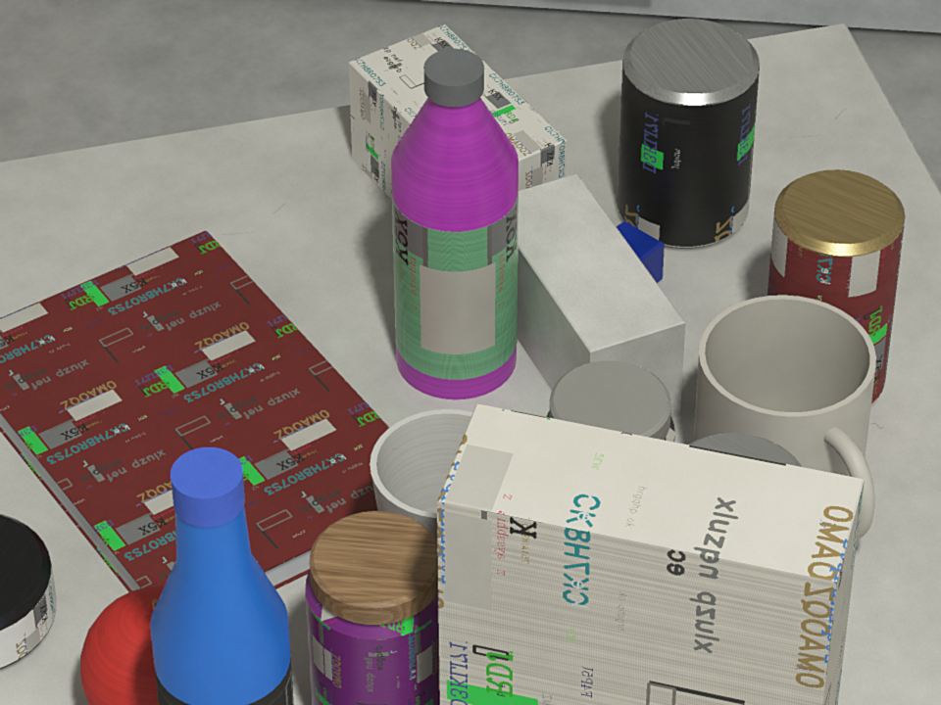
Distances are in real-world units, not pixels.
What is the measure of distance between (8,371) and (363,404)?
189 millimetres

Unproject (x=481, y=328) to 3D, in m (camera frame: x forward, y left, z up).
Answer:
(1.649, -0.006, 0.012)

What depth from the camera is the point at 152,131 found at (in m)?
3.013

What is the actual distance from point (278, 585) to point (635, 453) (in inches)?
12.01

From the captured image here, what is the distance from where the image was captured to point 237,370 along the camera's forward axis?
1672 mm

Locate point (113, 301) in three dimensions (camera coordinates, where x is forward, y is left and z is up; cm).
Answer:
(171.2, 19.3, 2.8)

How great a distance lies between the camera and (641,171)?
1.737 metres

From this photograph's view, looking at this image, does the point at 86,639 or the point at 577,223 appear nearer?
the point at 86,639

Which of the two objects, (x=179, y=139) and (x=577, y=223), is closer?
(x=577, y=223)

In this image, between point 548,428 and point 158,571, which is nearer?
point 548,428

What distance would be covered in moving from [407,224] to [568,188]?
0.415ft

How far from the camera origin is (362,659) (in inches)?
56.66

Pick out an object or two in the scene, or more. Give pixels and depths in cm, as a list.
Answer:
- jar (373,612): 142.0 cm
- block (589,291): 164.2 cm

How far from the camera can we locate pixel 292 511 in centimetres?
159.7

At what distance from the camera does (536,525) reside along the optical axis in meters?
1.312

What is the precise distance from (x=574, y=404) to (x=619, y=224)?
262 millimetres

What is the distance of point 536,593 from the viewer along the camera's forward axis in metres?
1.341

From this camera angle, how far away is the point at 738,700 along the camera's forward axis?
4.432 feet
